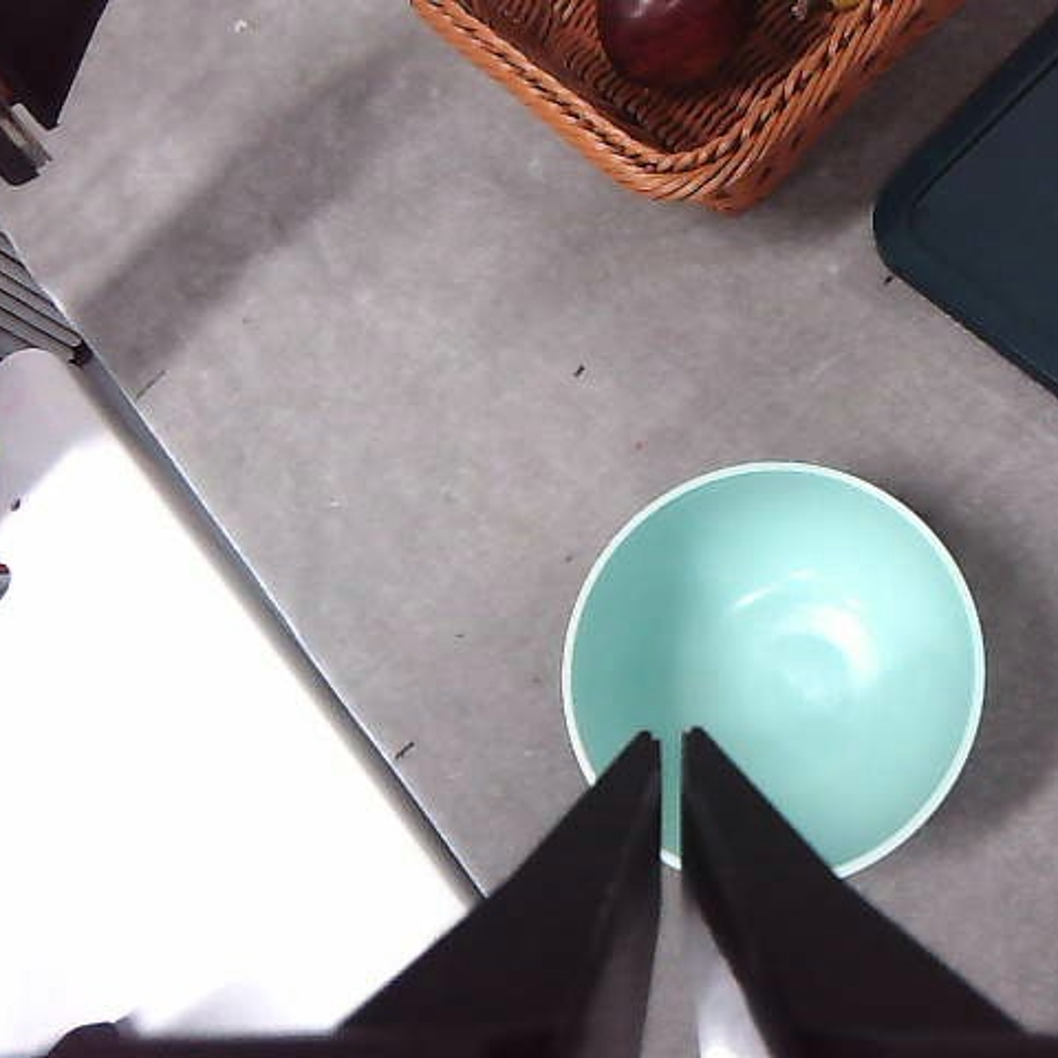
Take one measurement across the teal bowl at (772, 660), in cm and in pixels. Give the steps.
Physical size ≈ 12.6 cm
Edge pixels: (566, 656), (984, 677)
Size in the image = √((984 − 566)² + (677 − 656)²) = 419 px
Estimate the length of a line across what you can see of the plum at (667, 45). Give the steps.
Physical size ≈ 5.2 cm
Edge pixels: (602, 45), (739, 45)
Size in the image = 739 − 602 = 137 px
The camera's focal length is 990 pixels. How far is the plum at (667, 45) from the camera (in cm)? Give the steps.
Distance = focal length × physical size / size in the image = 990 × 5.2 / 137 = 37.6 cm
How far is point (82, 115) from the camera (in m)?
0.532
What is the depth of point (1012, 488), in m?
0.328
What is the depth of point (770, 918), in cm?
7.9
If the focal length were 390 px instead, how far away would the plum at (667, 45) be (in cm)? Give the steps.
Distance = focal length × physical size / size in the image = 390 × 5.2 / 137 = 14.8 cm
